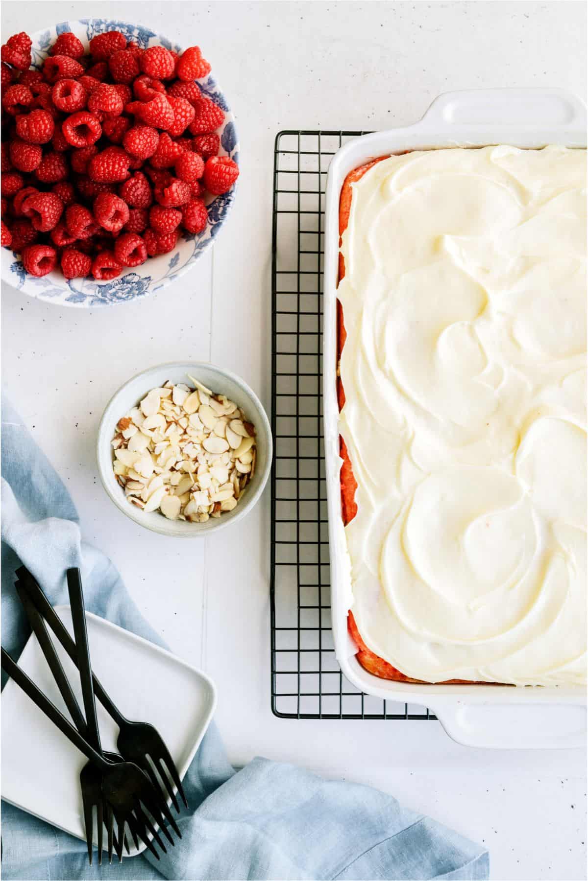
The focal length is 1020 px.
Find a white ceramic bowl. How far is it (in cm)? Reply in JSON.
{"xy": [217, 386], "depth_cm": 66.2}
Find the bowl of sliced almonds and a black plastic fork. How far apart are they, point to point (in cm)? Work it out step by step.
Bowl of sliced almonds: pixel (183, 448), depth ≈ 65.4 cm
Black plastic fork: pixel (79, 722), depth ≈ 63.9 cm
Offset in the image plane ≈ 18.3 cm
Depth offset = 65.4 - 63.9 = 1.5 cm
Distance = √(offset in the image plane² + depth offset²) = √(18.3² + 1.5²) = 18.4 cm
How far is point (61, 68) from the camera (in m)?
0.62
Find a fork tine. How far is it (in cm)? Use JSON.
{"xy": [88, 825], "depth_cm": 63.5}
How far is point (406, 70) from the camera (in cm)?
70.7
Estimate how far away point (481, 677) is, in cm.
59.4
